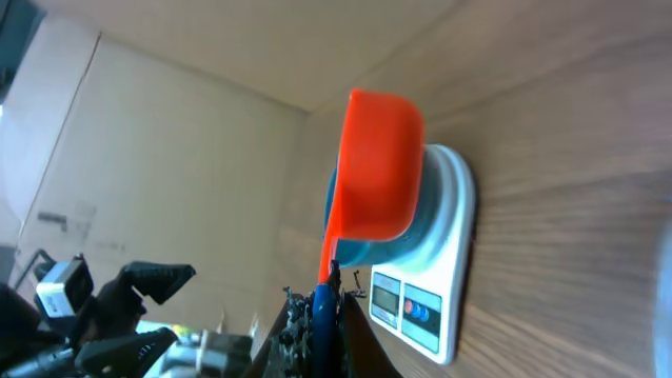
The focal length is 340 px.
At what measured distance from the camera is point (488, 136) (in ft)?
1.160

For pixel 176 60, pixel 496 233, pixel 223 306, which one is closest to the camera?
pixel 496 233

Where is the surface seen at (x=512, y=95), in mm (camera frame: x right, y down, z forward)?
(175, -93, 338)

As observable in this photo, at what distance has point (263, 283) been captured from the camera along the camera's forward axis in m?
1.100

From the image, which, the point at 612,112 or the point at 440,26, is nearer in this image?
the point at 612,112

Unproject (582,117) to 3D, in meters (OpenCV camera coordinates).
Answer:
(0.192, -0.056, 0.265)

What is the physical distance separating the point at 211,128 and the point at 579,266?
981 mm

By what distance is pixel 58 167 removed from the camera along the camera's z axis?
0.871 m

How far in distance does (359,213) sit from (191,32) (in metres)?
0.817

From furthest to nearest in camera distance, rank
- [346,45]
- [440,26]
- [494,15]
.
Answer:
[346,45], [440,26], [494,15]

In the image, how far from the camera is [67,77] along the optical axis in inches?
33.77

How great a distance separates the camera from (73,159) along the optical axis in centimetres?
88.3

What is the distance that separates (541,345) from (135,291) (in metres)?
0.438

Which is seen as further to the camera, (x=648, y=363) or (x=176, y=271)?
(x=176, y=271)

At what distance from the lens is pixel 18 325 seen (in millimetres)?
344

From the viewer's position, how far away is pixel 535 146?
0.298 m

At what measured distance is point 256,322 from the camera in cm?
106.0

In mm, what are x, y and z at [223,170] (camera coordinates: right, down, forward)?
(-345, -58, 1048)

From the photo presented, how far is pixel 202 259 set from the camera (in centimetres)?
104.3

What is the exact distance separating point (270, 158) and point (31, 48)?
65.2 cm

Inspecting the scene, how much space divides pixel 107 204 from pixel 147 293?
65.9 cm

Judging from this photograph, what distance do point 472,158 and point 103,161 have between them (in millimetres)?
950

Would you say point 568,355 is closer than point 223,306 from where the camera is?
Yes
